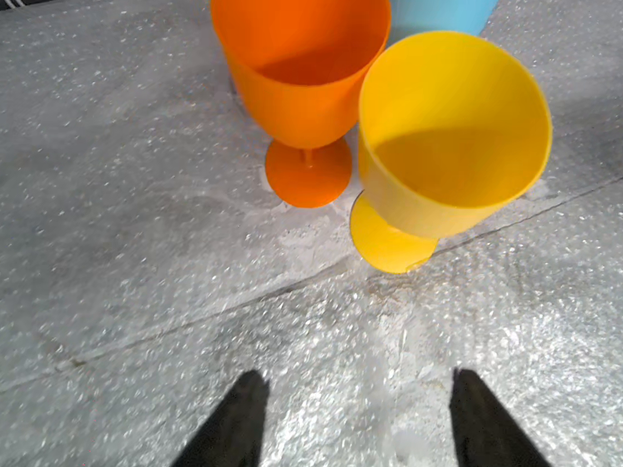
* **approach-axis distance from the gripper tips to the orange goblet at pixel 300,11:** 171 millimetres
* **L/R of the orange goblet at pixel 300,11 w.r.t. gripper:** left
